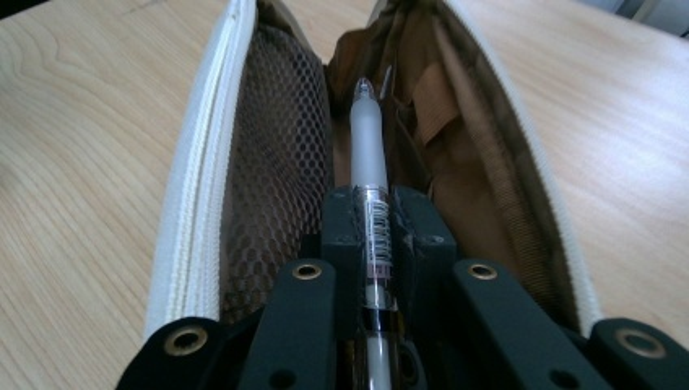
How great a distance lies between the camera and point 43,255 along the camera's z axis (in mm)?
186

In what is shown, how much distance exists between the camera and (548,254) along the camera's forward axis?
7.6 cm

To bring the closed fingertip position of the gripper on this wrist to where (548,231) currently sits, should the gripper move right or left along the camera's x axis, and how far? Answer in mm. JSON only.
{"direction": "right", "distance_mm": 40}

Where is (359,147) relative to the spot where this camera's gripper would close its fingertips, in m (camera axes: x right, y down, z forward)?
(-0.004, -0.024, 0.001)

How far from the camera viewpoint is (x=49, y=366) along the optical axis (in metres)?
0.157

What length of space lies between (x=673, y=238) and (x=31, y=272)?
0.338 metres

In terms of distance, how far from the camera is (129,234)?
19.2cm

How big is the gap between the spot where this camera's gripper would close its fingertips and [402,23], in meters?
0.097

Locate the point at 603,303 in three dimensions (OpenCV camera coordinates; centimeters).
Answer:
(12.6, 5.2, 16.9)

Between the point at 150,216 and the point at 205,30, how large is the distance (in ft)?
0.585

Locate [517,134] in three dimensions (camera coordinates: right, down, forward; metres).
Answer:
(0.040, -0.014, 0.081)

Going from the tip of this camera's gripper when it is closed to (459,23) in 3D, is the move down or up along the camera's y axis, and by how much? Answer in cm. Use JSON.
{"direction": "up", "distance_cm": 5.5}

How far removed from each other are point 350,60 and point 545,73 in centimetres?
16.6

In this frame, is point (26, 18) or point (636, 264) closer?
point (636, 264)

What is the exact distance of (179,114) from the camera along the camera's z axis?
0.791 ft

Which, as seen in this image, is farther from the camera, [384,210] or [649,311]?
[649,311]

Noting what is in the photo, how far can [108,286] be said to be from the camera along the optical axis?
0.579 ft

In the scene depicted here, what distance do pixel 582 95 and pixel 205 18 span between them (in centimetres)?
30.4

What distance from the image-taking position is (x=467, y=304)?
0.063 meters

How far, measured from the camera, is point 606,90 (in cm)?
25.0

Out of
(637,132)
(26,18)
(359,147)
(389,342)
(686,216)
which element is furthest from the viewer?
(26,18)

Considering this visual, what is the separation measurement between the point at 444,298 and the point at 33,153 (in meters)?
0.275

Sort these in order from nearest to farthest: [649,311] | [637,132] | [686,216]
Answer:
[649,311] < [686,216] < [637,132]

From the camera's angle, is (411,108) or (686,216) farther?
(686,216)

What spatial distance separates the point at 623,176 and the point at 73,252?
1.034 feet

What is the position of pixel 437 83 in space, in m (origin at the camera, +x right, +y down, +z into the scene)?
(0.028, -0.033, 0.102)

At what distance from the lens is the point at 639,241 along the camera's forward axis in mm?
187
